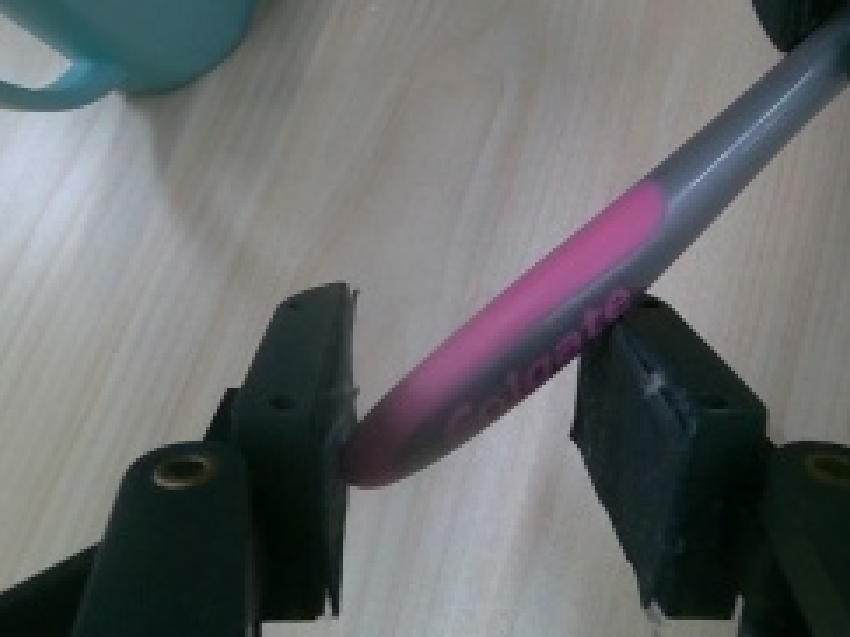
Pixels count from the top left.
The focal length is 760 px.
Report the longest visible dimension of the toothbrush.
roughly 2.9 inches

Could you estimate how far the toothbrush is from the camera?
roughly 2.9 inches

